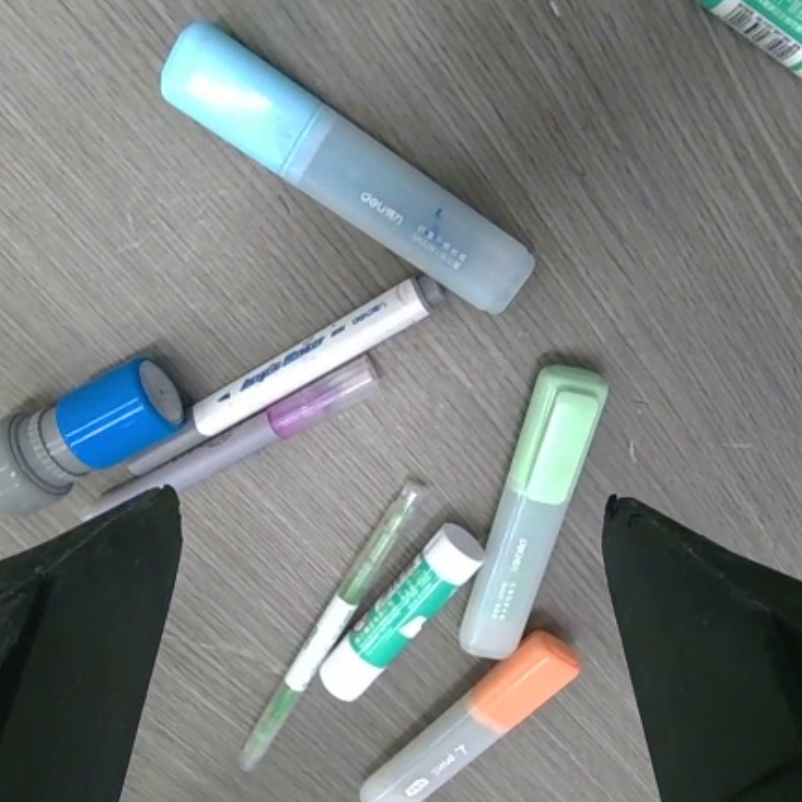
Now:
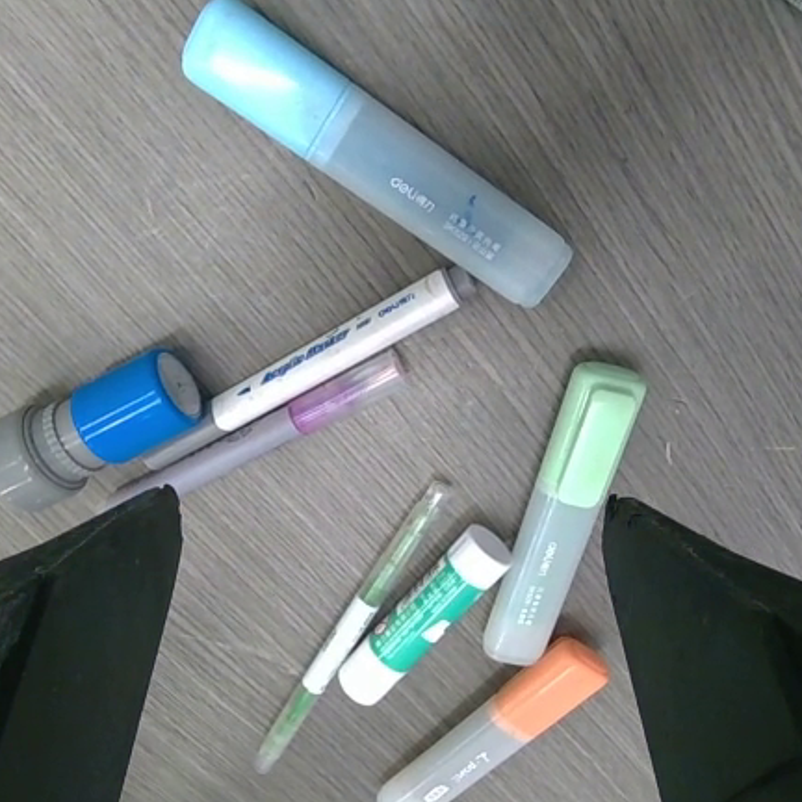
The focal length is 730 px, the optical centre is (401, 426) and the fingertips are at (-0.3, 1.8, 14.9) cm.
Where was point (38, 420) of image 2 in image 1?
[24, 428]
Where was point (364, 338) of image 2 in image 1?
[339, 345]
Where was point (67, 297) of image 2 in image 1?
[52, 309]
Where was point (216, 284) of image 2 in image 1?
[195, 295]
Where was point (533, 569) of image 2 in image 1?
[505, 564]
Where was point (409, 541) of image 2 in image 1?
[385, 540]
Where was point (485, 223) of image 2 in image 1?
[451, 234]
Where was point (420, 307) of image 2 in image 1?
[391, 314]
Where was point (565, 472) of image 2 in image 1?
[533, 470]
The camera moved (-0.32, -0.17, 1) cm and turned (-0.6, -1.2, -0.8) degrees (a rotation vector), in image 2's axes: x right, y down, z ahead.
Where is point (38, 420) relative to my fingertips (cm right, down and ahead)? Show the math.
Match in image 1: (24, 428)
Lens distortion: small
Corrected for the turn = (24, 428) rotated by (0.6, 1.2, 0.8) degrees = (43, 415)
Shift in x = 43 − 38 = 5 px, too small to triangulate
Depth ≈ 22.1 cm
Right of the camera = (x − centre x) × depth ÷ focal length = (38 − 401) × 22.1 ÷ 730 = -11.0 cm
Down from the camera = (y − centre y) × depth ÷ focal length = (420 − 426) × 22.1 ÷ 730 = -0.2 cm
Offset = (right, down, depth) − fingertips = (-11.0, -0.2, 22.1) − (-0.3, 1.8, 14.9) = (-10.7, -2.0, 7.2) cm
Between the fingers? no
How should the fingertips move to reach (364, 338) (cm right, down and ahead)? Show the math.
Match in image 1: (339, 345)
Lens distortion: small
Corrected for the turn = (339, 345) rotated by (0.6, 1.2, 0.8) degrees = (355, 337)
Shift in x = 355 − 364 = -9 px, too small to triangulate
Depth ≈ 22.1 cm
Right of the camera = (x − centre x) × depth ÷ focal length = (364 − 401) × 22.1 ÷ 730 = -1.1 cm
Down from the camera = (y − centre y) × depth ÷ focal length = (338 − 426) × 22.1 ÷ 730 = -2.7 cm
Offset = (right, down, depth) − fingertips = (-1.1, -2.7, 22.1) − (-0.3, 1.8, 14.9) = (-0.8, -4.5, 7.2) cm
Between the fingers? no
